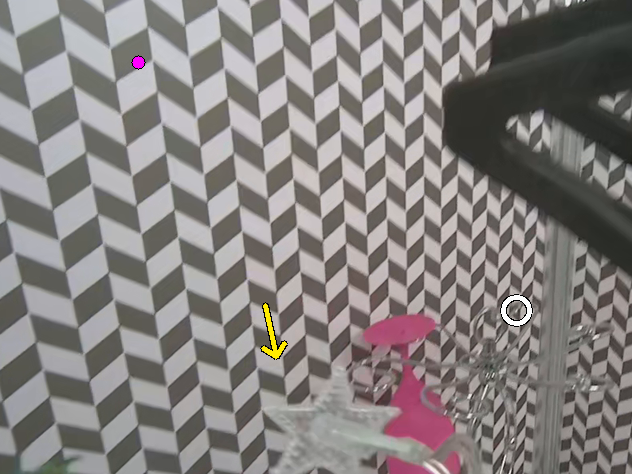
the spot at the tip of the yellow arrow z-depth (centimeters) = 55
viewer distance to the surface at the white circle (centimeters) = 71
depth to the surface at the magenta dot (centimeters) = 47
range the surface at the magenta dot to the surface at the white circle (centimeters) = 52
